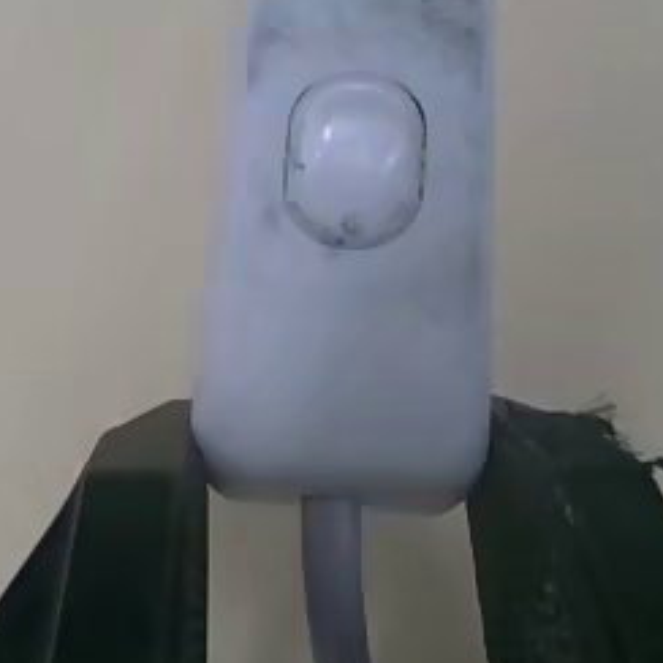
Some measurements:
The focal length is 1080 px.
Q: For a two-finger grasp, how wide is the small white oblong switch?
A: 0.4 inches
